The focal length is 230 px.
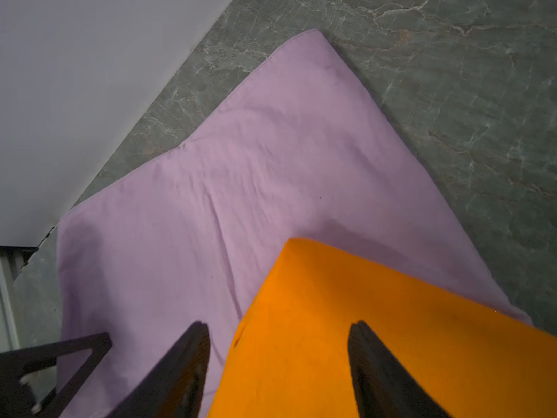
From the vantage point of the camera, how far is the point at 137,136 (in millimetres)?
306

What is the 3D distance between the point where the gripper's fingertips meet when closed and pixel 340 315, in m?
0.07

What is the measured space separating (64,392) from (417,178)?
1.049 feet

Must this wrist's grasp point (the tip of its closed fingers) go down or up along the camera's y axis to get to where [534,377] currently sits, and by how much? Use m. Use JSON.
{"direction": "down", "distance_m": 0.027}

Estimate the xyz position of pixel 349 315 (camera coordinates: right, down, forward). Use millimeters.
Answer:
(43, 60, 144)

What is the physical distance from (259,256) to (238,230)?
3.0cm

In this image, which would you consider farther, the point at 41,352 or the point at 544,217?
the point at 41,352

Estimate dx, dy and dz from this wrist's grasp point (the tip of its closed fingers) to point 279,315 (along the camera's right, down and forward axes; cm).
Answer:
(0.2, 1.8, 6.5)

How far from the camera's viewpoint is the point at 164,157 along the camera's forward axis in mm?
256

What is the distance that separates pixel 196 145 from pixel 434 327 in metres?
0.24

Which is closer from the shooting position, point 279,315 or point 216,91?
point 279,315

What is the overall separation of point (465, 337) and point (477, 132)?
0.14 meters

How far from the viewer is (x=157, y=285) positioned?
0.23 m

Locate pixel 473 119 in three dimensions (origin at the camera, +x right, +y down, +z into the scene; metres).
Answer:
(0.150, -0.064, 0.182)

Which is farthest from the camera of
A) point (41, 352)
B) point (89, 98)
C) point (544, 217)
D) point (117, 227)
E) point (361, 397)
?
point (89, 98)

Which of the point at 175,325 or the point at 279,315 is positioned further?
the point at 175,325

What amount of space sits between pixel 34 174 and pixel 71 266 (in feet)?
0.51

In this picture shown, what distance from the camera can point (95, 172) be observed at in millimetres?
351

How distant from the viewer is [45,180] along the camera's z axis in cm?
33.2

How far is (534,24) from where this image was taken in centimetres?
18.1

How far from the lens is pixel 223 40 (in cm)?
28.9

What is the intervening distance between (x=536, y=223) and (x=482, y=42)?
138 millimetres

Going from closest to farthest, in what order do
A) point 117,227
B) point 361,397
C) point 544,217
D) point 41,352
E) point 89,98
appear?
point 361,397 < point 544,217 < point 41,352 < point 117,227 < point 89,98

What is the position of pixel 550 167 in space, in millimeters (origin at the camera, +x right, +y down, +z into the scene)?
(184, -26, 161)

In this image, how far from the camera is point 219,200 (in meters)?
0.22

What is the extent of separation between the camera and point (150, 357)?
221 mm

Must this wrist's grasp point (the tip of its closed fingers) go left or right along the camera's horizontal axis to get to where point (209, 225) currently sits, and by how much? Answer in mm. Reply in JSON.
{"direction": "left", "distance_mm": 64}
